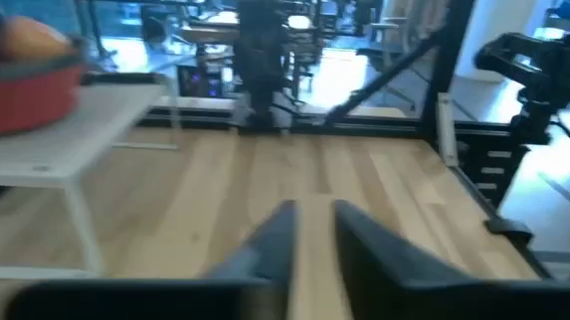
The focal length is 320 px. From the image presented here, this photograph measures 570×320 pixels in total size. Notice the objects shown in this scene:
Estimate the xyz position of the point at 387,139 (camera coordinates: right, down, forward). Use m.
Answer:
(0.219, -0.044, 0.688)

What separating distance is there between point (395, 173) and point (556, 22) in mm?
4306

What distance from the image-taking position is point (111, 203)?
0.463 metres

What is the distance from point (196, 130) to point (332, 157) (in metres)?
0.293

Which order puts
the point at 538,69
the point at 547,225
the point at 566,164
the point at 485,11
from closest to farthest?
the point at 538,69
the point at 547,225
the point at 566,164
the point at 485,11

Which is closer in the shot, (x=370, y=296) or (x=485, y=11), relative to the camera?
(x=370, y=296)

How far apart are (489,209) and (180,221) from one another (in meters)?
0.458

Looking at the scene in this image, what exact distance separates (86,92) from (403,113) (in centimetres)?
64.4

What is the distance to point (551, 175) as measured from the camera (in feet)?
7.432

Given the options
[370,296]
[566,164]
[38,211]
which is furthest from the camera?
[566,164]

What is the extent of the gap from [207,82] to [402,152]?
1.674 meters

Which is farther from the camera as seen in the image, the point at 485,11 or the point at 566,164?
the point at 485,11

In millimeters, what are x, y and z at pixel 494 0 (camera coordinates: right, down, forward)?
(2154, -1640, 3242)

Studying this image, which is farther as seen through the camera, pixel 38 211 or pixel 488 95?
pixel 488 95

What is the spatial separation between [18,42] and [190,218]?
0.266 meters

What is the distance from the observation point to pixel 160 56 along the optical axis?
339.9cm

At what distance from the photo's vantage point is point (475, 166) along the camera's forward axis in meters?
0.711

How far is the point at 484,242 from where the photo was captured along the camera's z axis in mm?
424

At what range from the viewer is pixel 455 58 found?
610mm

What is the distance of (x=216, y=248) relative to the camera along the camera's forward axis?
0.395 metres

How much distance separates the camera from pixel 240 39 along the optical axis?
0.477 metres

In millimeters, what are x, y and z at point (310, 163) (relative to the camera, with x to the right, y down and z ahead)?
(47, 6, 584)

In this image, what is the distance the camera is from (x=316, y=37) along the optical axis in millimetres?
486
